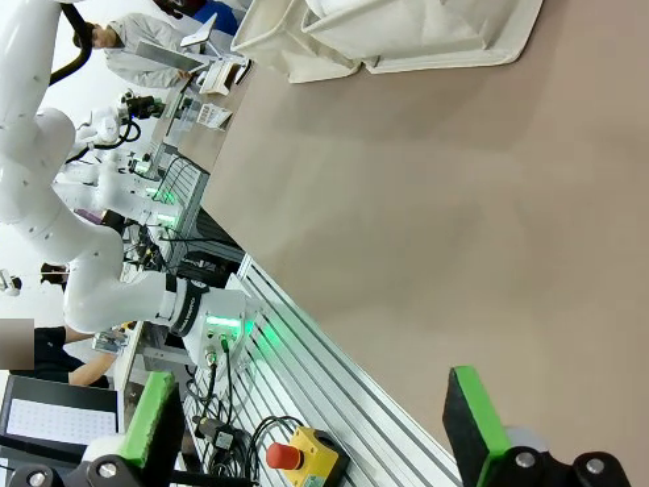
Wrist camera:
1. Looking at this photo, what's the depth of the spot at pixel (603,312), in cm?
about 26.8 centimetres
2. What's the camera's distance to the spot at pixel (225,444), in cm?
about 88.8 centimetres
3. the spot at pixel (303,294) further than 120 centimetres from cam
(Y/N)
N
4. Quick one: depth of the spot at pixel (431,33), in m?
about 0.414 metres
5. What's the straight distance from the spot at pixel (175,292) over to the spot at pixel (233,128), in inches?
about 16.7 inches
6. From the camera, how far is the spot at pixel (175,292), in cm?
about 98.7 centimetres
